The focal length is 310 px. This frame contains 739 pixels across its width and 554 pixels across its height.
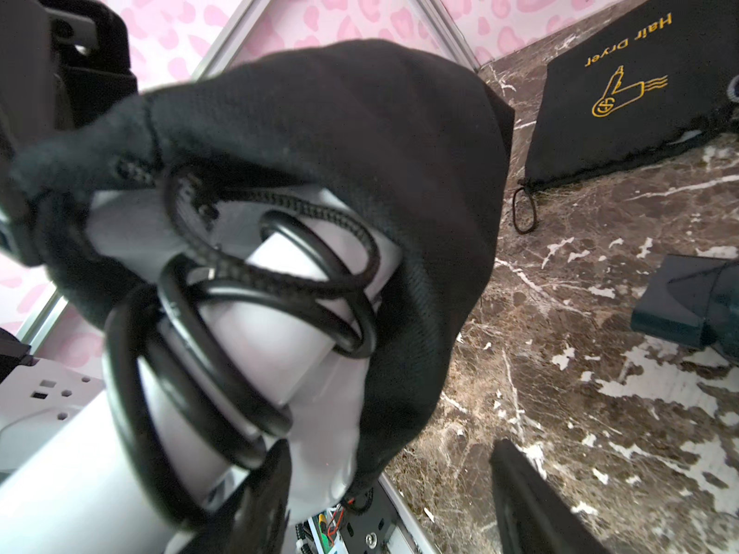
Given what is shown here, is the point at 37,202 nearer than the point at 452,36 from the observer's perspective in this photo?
Yes

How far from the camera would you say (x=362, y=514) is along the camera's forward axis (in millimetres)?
355

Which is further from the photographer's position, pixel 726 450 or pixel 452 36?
pixel 452 36

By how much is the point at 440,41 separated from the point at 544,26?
21.9cm

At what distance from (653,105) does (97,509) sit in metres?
0.483

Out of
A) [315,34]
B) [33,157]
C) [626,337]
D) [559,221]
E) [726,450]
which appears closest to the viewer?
[33,157]

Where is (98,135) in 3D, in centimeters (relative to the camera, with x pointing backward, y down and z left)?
(-6.9, -2.8, 5.7)

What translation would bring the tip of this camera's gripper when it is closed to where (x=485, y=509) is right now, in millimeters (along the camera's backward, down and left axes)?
(-177, 144, -98)

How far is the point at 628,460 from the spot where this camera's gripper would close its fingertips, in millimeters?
229

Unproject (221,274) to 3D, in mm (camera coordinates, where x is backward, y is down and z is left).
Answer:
(-67, 0, 30)

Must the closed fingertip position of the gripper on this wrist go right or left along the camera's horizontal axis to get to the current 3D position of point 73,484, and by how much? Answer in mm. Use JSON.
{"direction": "left", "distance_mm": 59}

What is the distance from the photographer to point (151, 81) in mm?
508

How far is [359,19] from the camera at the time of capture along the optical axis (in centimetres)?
61.9

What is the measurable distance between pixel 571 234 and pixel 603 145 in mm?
105

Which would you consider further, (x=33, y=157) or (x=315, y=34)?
(x=315, y=34)

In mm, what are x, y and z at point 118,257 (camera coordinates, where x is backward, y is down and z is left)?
(-86, -5, 66)

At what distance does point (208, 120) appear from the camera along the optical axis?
0.064 m

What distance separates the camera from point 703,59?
29.1cm

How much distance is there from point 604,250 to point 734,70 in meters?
0.182

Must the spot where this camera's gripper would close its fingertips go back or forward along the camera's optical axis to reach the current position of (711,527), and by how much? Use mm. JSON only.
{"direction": "forward", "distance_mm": 77}

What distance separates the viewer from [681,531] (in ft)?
0.591

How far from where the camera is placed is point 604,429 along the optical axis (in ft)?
0.760

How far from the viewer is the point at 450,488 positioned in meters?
0.304

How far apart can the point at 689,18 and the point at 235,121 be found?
51.5cm

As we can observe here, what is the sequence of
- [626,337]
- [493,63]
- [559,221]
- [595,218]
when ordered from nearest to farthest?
[626,337] → [595,218] → [559,221] → [493,63]

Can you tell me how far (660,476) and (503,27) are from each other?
738 mm

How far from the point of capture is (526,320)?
0.323 m
